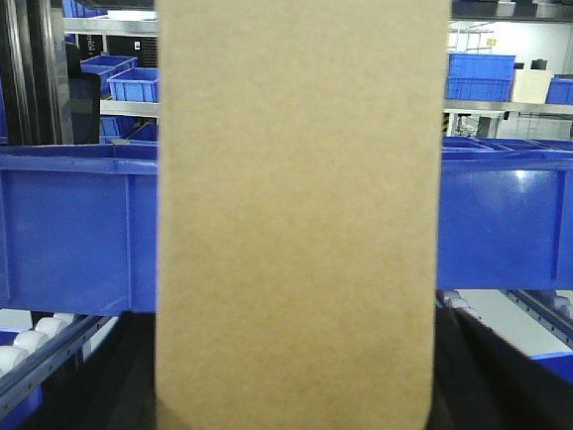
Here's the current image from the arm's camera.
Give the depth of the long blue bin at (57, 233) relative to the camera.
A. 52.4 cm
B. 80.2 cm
A.
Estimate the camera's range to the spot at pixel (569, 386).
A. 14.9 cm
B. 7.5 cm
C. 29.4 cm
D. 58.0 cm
B.
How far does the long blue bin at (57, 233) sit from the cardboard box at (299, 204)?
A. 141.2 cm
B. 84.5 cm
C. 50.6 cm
C.
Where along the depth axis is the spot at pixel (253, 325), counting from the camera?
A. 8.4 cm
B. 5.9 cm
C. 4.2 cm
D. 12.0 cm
A.
